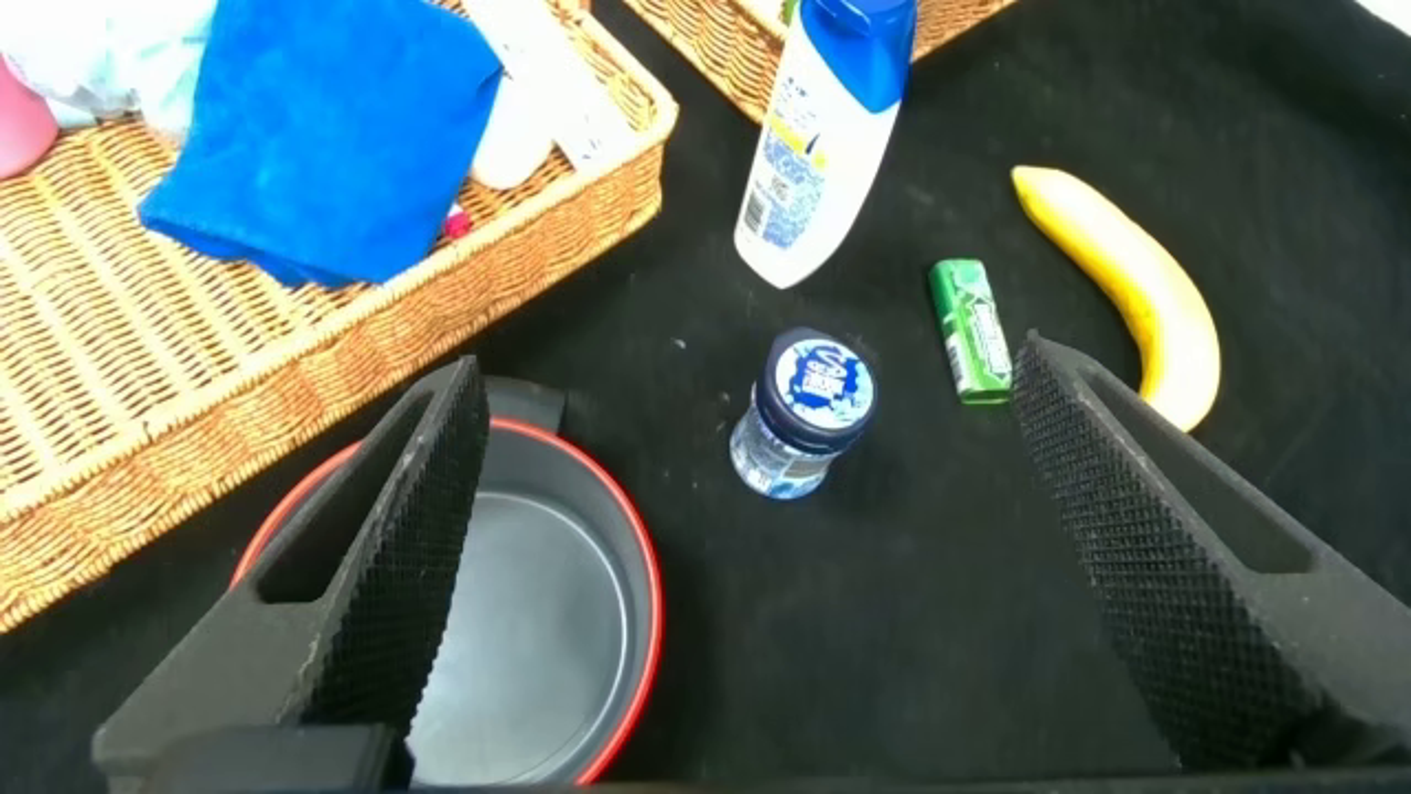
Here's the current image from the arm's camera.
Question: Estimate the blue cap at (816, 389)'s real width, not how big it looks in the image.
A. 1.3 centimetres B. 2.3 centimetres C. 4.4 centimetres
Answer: C. 4.4 centimetres

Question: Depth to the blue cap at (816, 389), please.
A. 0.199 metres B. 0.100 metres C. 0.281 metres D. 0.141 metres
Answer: C. 0.281 metres

